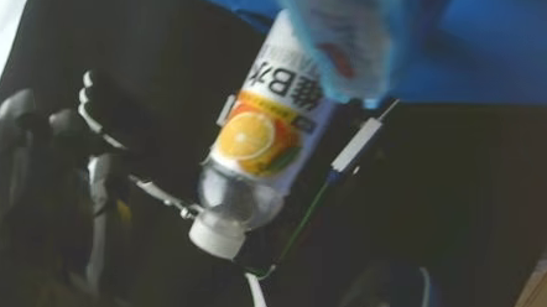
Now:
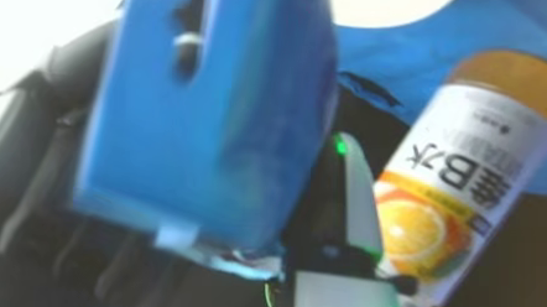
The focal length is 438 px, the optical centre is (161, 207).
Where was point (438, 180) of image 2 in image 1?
[268, 91]
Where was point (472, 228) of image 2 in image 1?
[297, 127]
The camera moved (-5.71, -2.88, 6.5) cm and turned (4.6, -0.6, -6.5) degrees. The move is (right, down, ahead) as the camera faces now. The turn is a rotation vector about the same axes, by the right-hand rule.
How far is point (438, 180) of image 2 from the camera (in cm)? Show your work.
Same point in image 1: (268, 91)
Lens distortion: too large to triangulate
Depth ≈ 19.8 cm
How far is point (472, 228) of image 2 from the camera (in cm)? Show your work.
Same point in image 1: (297, 127)
Lens distortion: too large to triangulate
Depth ≈ 19.4 cm
